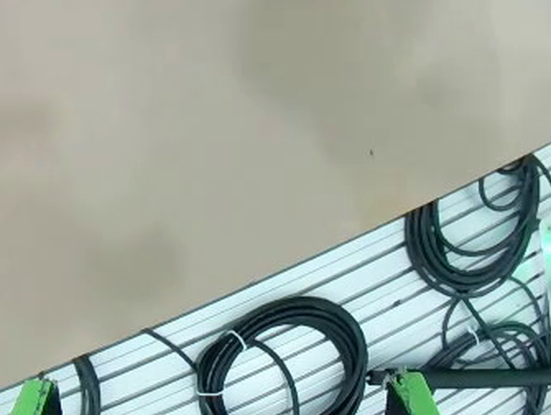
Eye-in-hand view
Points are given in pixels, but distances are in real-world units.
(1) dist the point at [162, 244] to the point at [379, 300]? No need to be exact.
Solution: Approximately 30 centimetres.
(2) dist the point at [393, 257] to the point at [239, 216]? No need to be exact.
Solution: Approximately 26 centimetres.
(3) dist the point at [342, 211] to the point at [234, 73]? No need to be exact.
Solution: Approximately 12 centimetres.
